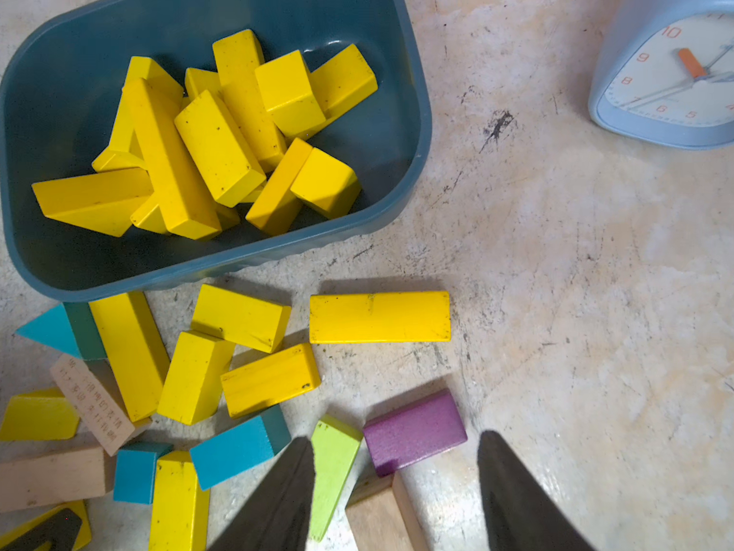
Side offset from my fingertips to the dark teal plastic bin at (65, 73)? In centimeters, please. Lining my fingers up with the dark teal plastic bin at (65, 73) takes a sideways move of 21.4 centimeters left.
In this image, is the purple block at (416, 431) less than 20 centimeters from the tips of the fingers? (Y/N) Y
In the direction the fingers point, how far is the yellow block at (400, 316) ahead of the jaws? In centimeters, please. In the pointing direction, the distance still to close between the jaws and the yellow block at (400, 316) is 11.0 centimeters.
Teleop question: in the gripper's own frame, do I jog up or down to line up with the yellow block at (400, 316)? In the gripper's frame, the vertical direction toward the yellow block at (400, 316) is down.
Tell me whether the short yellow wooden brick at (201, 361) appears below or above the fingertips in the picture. In the picture, the short yellow wooden brick at (201, 361) is above the fingertips.
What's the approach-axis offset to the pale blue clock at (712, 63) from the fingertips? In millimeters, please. The pale blue clock at (712, 63) lies ahead of the gripper tips, along the gripper axis, by 128 millimeters.
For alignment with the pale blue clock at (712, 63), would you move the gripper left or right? Measured against the claw, the pale blue clock at (712, 63) lies right.
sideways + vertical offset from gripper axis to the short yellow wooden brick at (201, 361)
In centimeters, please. In the gripper frame, pointing the fingers straight at the short yellow wooden brick at (201, 361) calls for a shift of 12.2 centimeters left and 4.8 centimeters down.
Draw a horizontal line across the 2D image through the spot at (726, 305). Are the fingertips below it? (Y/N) Y.
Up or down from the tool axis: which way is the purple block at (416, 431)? To aim directly at the purple block at (416, 431), the end effector must shift, in its own frame, down.
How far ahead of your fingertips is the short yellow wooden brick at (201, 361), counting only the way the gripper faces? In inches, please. Depth-wise, along the approach, the short yellow wooden brick at (201, 361) lies in front of the fingers by 3.9 inches.
